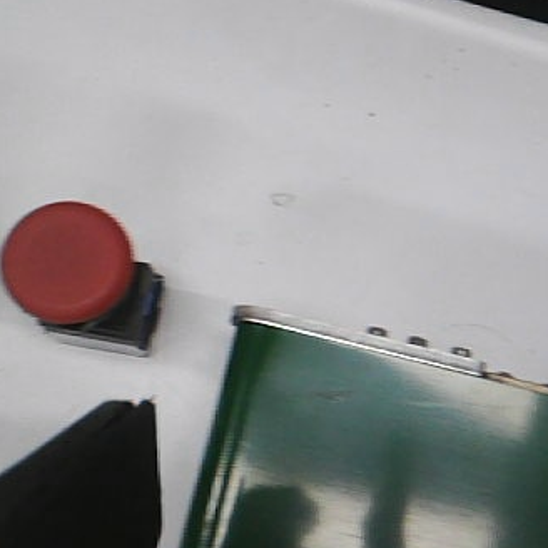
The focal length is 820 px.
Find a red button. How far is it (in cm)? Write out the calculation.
Pixel: (67, 254)
Edge pixels: (68, 202), (68, 323)
Size in pixels = 323 − 202 = 121 px
Actual size ≈ 3.7 cm
Distance = focal length × actual size / size in pixels = 820 × 3.7 / 121 = 25.1 cm
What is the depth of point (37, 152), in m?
0.330
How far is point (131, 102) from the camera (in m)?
0.342
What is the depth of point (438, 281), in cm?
33.8
